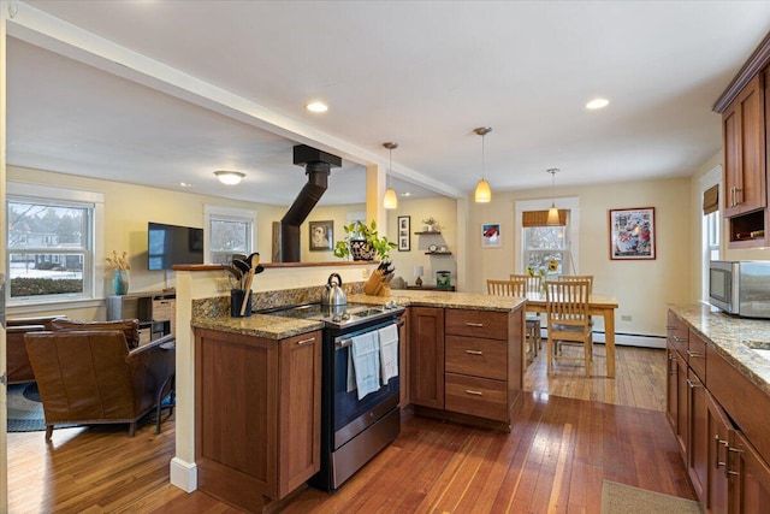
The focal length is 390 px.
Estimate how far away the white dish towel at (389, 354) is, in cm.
247.7
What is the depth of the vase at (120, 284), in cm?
510.2
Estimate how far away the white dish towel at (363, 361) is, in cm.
225.8
